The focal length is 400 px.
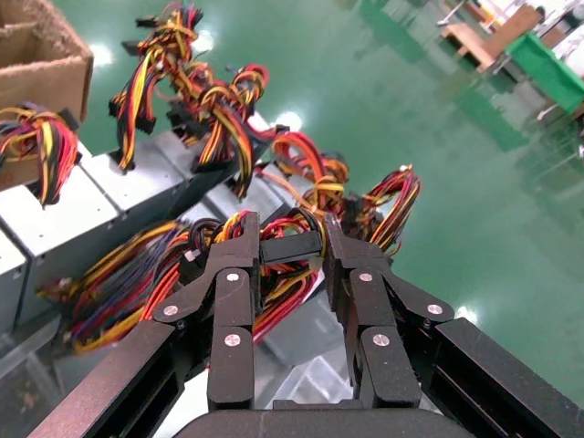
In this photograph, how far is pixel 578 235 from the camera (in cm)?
422.1

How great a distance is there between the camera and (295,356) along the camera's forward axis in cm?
51.3

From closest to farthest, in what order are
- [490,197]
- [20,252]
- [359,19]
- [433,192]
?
1. [20,252]
2. [433,192]
3. [490,197]
4. [359,19]

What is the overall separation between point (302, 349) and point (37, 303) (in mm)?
305

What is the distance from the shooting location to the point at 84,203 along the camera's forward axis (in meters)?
0.35

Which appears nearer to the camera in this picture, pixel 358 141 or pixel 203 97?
pixel 203 97

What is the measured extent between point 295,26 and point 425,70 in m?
1.85

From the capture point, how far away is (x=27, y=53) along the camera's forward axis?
1.580 ft

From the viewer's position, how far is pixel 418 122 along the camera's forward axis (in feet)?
12.11

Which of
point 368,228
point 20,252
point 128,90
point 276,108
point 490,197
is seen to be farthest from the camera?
point 490,197

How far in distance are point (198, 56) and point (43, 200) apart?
2.39 m

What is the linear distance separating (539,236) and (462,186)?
957 millimetres

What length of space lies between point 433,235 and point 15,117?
2726mm

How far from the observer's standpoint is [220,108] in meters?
0.42

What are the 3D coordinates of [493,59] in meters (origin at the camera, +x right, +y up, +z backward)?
(2.497, 1.986, -5.128)

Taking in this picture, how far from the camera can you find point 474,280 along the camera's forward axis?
2786mm

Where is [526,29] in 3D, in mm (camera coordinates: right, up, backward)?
(2800, 2266, -4947)

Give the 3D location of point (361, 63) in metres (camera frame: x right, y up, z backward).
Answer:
(0.635, 1.432, -3.720)

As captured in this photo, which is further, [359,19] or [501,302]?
[359,19]

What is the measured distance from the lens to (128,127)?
373mm

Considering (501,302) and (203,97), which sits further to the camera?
(501,302)

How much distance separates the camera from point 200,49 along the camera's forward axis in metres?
2.50

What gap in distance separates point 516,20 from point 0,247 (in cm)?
600.7
